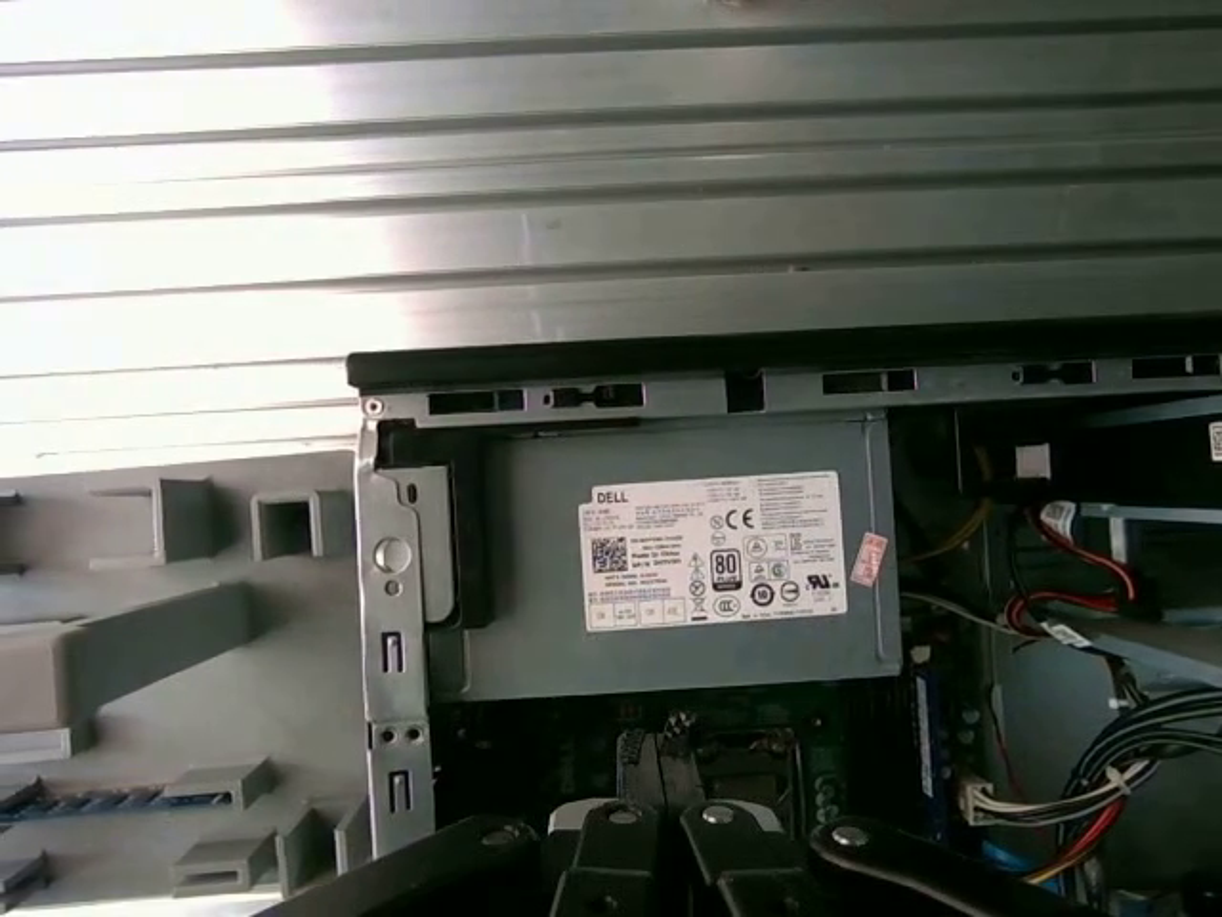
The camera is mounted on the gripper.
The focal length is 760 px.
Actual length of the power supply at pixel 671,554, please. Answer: Roughly 13.7 centimeters.
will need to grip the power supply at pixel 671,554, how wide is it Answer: About 7.9 centimeters across.
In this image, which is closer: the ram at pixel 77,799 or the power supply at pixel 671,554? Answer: Looks like the power supply.
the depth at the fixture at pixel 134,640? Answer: 27.3 centimeters or so.
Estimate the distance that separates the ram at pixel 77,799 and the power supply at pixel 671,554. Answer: Around 33.4 centimeters.
